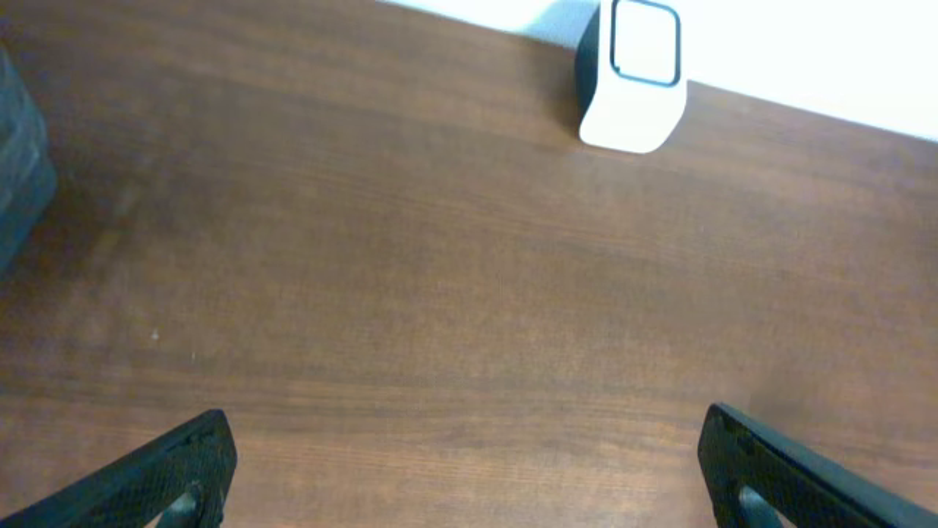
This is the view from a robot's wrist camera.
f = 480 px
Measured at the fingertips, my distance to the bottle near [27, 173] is 0.338 meters.
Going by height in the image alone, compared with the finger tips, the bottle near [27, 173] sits higher.
